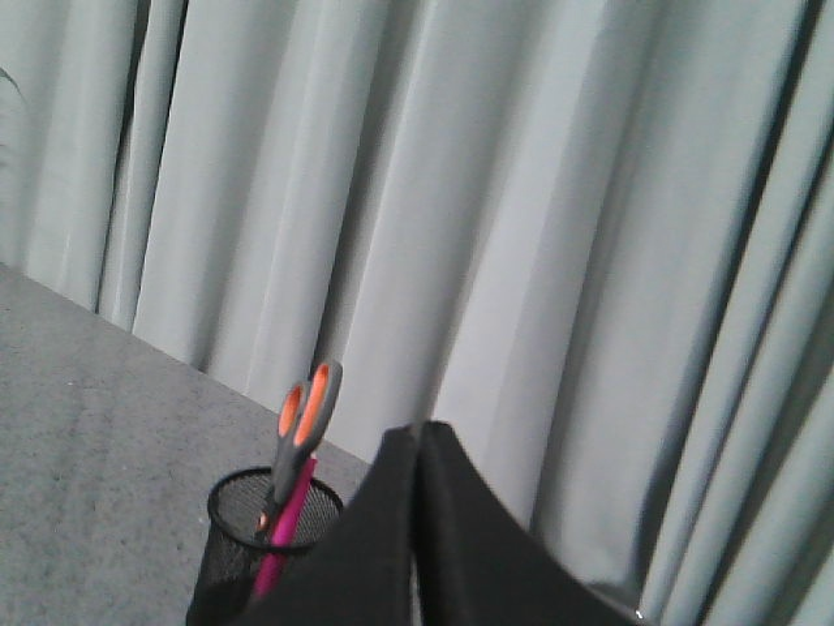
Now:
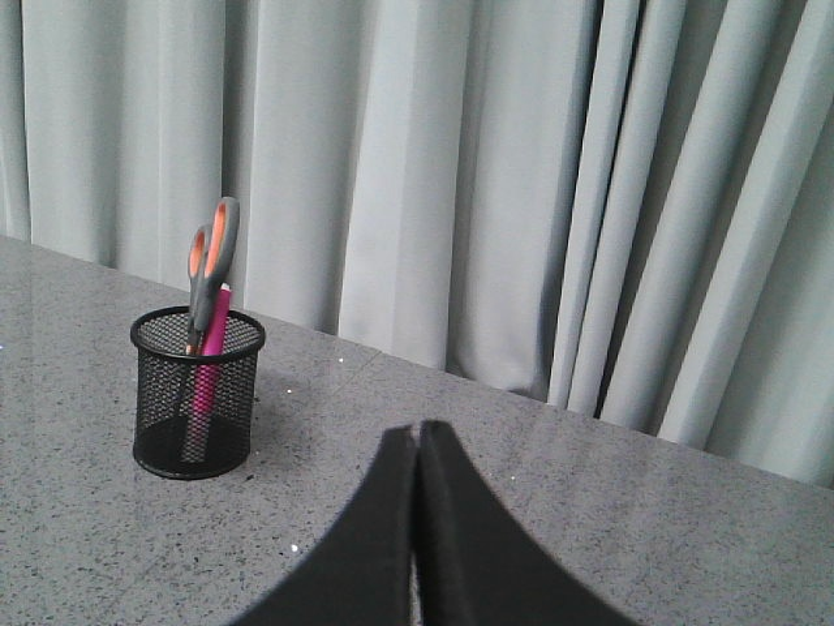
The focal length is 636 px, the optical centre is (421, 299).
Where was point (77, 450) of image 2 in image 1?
[129, 611]
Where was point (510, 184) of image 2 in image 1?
[624, 359]
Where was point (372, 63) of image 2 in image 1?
[494, 217]
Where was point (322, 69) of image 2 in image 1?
[442, 216]
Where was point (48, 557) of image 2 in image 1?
out of view
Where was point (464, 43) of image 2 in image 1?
[594, 212]
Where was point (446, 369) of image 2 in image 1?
hidden
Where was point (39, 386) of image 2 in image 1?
[107, 517]
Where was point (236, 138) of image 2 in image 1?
[345, 267]
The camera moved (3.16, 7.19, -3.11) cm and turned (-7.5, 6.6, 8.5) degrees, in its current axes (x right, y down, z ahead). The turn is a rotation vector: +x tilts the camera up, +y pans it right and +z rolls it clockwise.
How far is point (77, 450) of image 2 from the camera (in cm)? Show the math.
Same point in image 1: (129, 611)
Lens distortion: small
Corrected for the turn = (129, 611) rotated by (7.5, -6.6, -8.5) degrees = (100, 572)
Shift in y = 572 − 450 = 122 px
Pixels from centre = 572 − 299 = 273 px
Depth = (focal length × move down − pixels from centre × move ahead) / shift = (636 × 7.19 − 273 × (-3.11)) / 122 = (4572.84 − (-849.03)) / 122 = 5421.87 / 122 = 44.4 cm
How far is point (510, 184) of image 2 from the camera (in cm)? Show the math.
Same point in image 1: (624, 359)
Lens distortion: small
Corrected for the turn = (624, 359) rotated by (7.5, -6.6, -8.5) degrees = (546, 251)
Shift in y = 251 − 184 = 67 px
Pixels from centre = 251 − 299 = -48 px
Depth = (focal length × move down − pixels from centre × move ahead) / shift = (636 × 7.19 − (-48) × (-3.11)) / 67 = (4572.84 − 149.28) / 67 = 4423.56 / 67 = 66.0 cm
